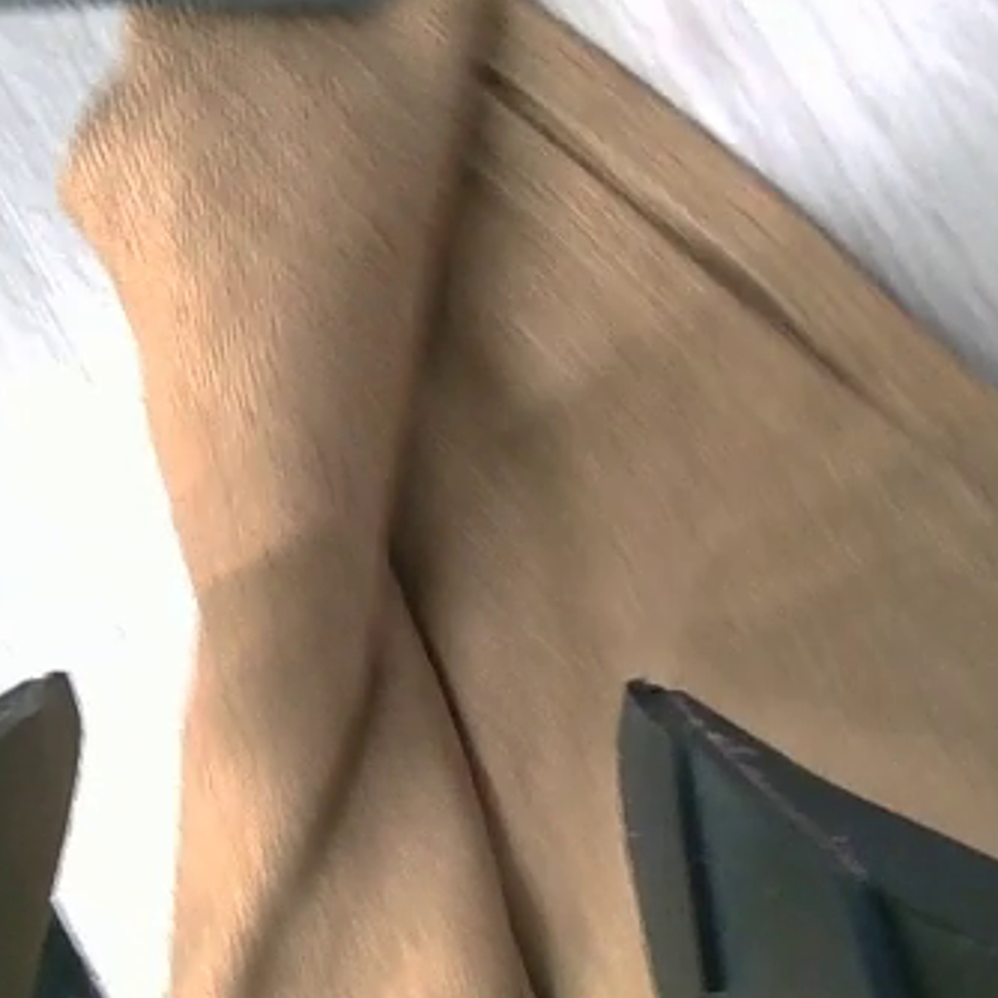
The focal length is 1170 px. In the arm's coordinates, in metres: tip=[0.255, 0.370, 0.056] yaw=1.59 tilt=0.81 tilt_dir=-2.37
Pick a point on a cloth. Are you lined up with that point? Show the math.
Cloth: pixel (533, 416)
Spot straight below the gripper: (505, 623)
Offset right in the image ≈ 0.004 m
Offset up in the image ≈ 0.032 m
Image right, in the arm's axes = (cos(yaw), sin(yaw)) = (cos(1.59), sin(1.59)) = (-0.019, 1.000)
Image up, in the arm's axes = (-sin(yaw), cos(yaw)) = (-1.000, -0.019)
Move = offset right × image right + offset up × image up = 0.004 × (-0.019, 1.000) + 0.032 × (-1.000, -0.019) = (-0.032, 0.003) m
New position = tip + move = (0.255, 0.370) + (-0.032, 0.003) = (0.223, 0.373) m
Distance to move = √((-0.032)² + 0.003²) = 0.032 m
Lined up (within 0.02 m)? 0.032 ≥ 0.02, so no
